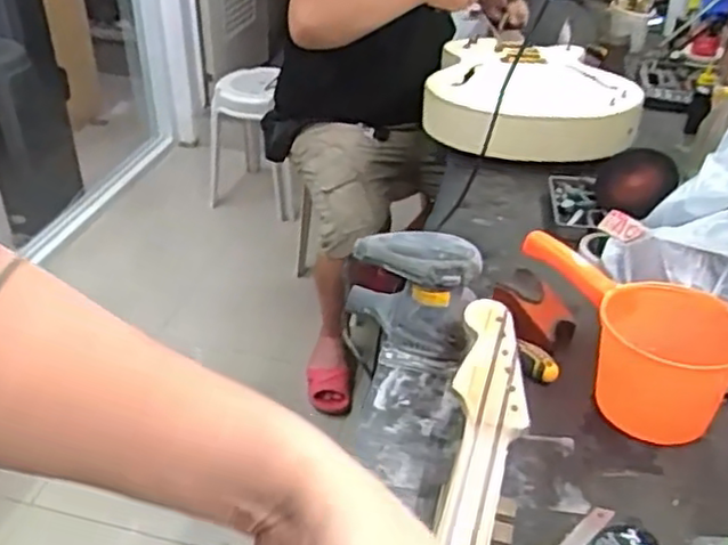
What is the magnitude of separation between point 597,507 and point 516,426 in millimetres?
124

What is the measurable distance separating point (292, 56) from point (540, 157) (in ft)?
2.455

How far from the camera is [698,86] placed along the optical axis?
61.88 inches

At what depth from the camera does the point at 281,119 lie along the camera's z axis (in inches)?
75.99

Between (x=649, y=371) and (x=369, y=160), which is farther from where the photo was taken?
(x=369, y=160)

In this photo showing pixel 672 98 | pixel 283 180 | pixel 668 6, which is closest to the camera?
pixel 672 98

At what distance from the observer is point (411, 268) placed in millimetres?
895

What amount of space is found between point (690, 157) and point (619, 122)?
7.84 inches

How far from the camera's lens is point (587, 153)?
1372 millimetres

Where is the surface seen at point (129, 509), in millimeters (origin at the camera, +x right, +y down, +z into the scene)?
(-507, 512, 1644)

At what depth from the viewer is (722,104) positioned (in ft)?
4.201

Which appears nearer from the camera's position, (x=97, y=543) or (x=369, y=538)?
(x=369, y=538)

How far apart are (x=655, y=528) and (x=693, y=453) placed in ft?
0.393

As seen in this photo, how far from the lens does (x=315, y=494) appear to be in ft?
1.105

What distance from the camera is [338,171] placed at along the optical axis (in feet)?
5.815

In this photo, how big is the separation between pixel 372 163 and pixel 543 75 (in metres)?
0.487

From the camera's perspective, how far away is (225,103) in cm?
258.2

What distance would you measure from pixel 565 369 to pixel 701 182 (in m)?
0.330

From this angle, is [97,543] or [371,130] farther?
[371,130]

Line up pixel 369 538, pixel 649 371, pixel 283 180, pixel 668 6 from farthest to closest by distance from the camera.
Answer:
pixel 283 180 > pixel 668 6 > pixel 649 371 > pixel 369 538

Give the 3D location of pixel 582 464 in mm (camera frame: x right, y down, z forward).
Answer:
(235, 207, 829)

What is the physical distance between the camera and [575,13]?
216.1 cm

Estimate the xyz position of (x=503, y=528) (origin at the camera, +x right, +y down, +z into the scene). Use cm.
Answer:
(12.7, 23.3, 70.0)
